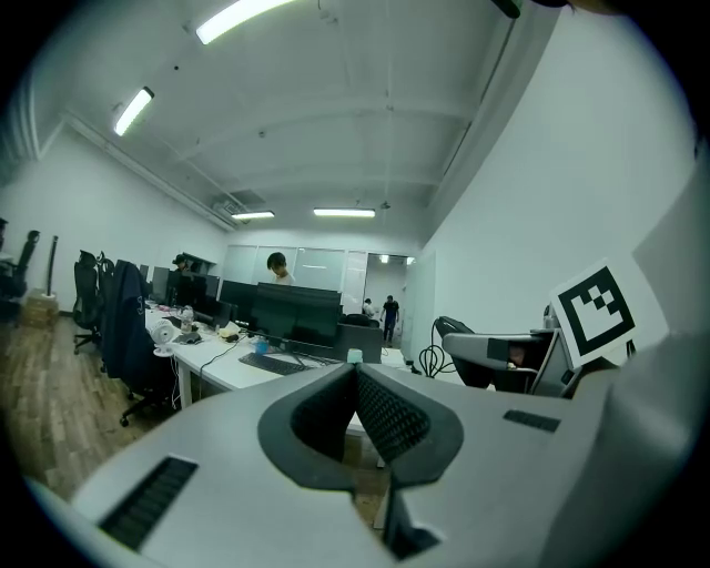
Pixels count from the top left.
does the surface at (365, 137) exceed 4 metres in distance from the camera
Answer: no
Let me know whether the surface at (227, 247) is farther from the camera than 4 metres.
Answer: yes
depth of the surface at (495, 182)
Report lengths in m. Leave out the unit.
Answer: 1.27
Let me know the depth of the surface at (399, 254). Report lengths in m. Leave out the unit.
Answer: 4.30
Give me the direct distance from the surface at (495, 182) to the surface at (430, 174). Report lengths in m. Leave out the unit.
Answer: 2.40
